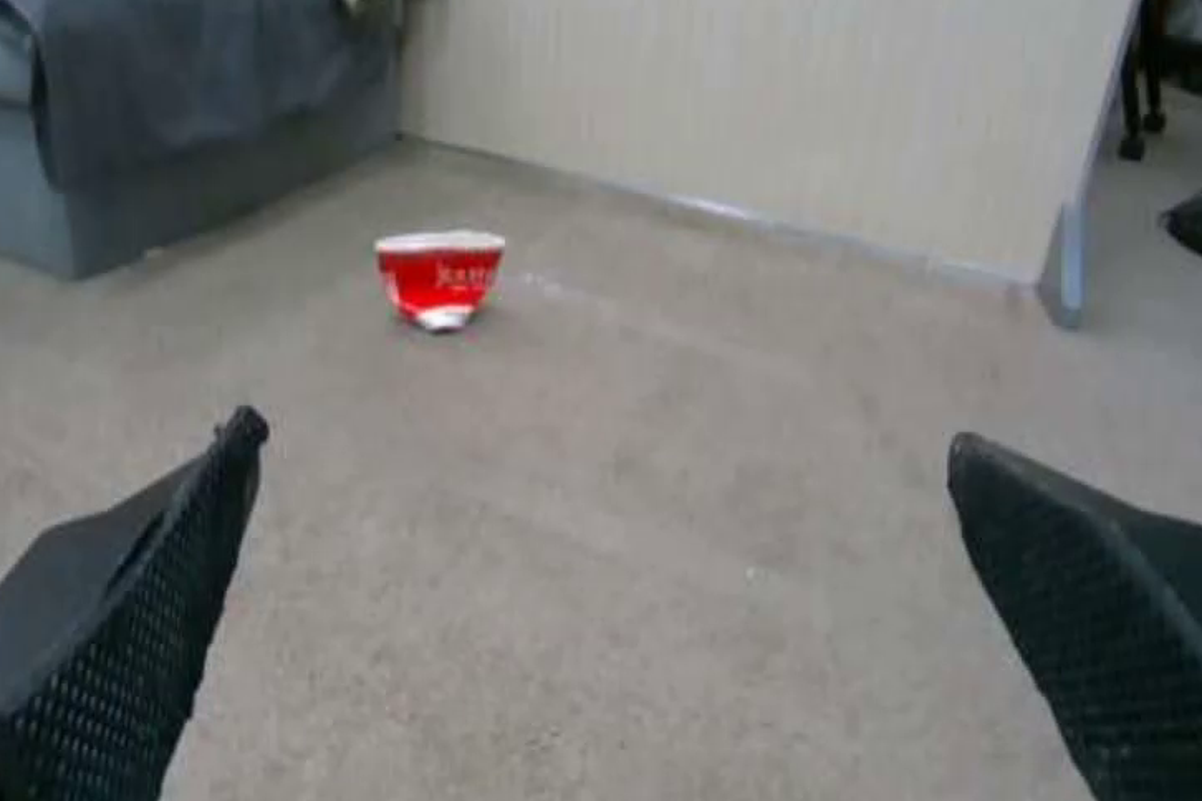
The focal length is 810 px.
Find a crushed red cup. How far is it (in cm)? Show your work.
Position in the image: (439, 278)
Edge pixels: (381, 281), (495, 281)
Span in the image = 495 - 381 = 114 px
True span: about 14.1 cm
Distance = focal length * true span / span in the image = 810 * 14.1 / 114 = 100.2 cm
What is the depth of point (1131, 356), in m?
1.118
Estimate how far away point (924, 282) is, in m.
1.274
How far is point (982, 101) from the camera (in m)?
1.231
